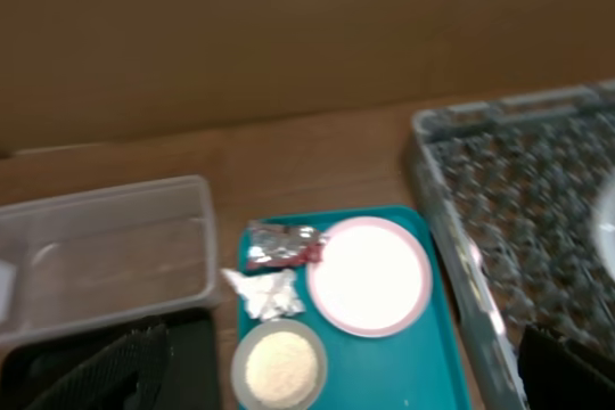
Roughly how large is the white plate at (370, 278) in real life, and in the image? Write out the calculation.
Physical span ≈ 18.6 cm
Opposite edges: (344, 331), (397, 225)
Span in the image = √((397 − 344)² + (331 − 225)²) = 119 px
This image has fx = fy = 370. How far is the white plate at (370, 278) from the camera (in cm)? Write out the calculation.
Depth = focal length × physical span ÷ span in the image = 370 × 18.6 ÷ 119 = 57.8 cm
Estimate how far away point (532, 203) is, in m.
0.637
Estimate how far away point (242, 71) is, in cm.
60.8
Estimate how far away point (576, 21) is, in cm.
65.0
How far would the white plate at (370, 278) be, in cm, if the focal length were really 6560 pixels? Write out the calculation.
Depth = focal length × physical span ÷ span in the image = 6560 × 18.6 ÷ 119 = 1025.3 cm
